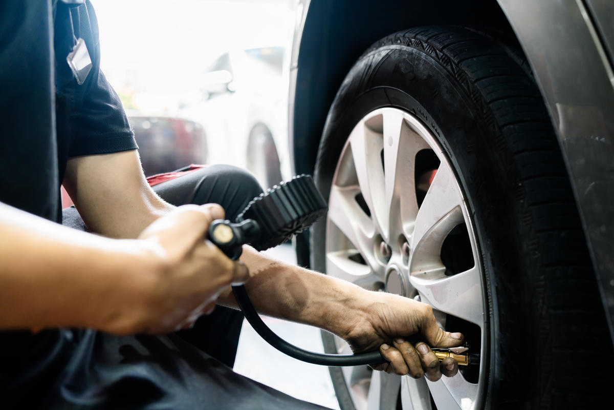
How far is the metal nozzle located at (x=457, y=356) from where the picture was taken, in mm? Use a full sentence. The metal nozzle located at (x=457, y=356) is at a depth of 930 mm.
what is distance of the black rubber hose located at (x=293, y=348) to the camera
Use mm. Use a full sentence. The black rubber hose located at (x=293, y=348) appears at a camera distance of 892 mm.
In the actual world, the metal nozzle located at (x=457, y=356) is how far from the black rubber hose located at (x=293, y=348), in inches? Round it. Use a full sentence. As the crow flies, the metal nozzle located at (x=457, y=356) to the black rubber hose located at (x=293, y=348) is 9 in.
